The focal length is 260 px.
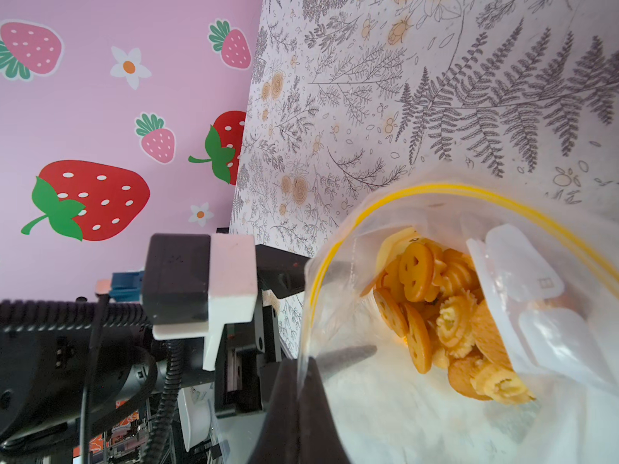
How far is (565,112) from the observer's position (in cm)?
16.7

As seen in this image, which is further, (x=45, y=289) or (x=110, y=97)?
(x=45, y=289)

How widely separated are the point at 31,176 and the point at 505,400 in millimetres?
710

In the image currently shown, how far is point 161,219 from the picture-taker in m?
0.61

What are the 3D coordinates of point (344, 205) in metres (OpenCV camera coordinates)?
(0.041, -0.031, 0.319)

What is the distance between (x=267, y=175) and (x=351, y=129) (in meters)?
0.21

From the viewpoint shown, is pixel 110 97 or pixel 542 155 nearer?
pixel 542 155

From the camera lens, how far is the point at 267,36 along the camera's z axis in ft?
1.50

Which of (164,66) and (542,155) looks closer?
(542,155)

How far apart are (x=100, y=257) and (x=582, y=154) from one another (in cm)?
76.4

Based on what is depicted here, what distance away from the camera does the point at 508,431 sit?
0.644ft

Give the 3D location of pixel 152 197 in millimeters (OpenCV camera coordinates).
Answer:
(-359, -75, 574)

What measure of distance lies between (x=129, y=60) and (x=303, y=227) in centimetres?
42.8

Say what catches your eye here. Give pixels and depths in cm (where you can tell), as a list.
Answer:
- cookies [448, 320]
- bag [391, 414]: 27.6 cm

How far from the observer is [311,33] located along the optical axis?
14.07 inches

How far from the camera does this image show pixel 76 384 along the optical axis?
13.6cm

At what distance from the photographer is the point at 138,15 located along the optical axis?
429 millimetres

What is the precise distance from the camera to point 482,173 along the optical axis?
20.2cm
